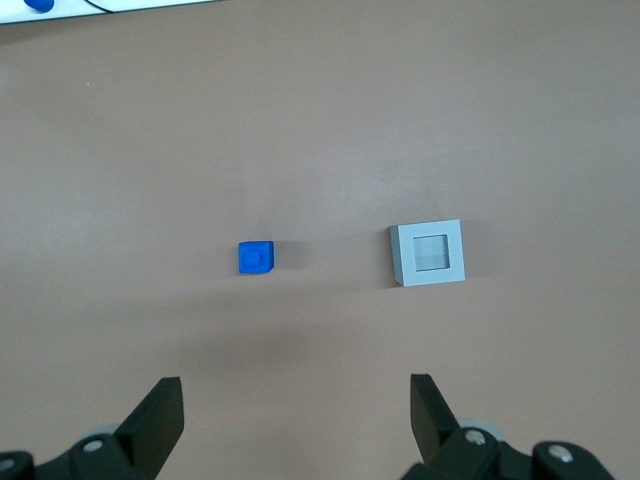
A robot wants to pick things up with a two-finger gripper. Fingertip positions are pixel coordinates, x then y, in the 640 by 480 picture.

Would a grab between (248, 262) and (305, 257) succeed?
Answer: No

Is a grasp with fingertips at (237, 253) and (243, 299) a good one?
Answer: No

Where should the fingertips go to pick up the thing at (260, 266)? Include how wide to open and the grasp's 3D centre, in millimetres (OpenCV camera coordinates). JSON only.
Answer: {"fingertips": [[236, 258], [278, 254]], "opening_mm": 67, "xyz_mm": [-104, 24, 599]}

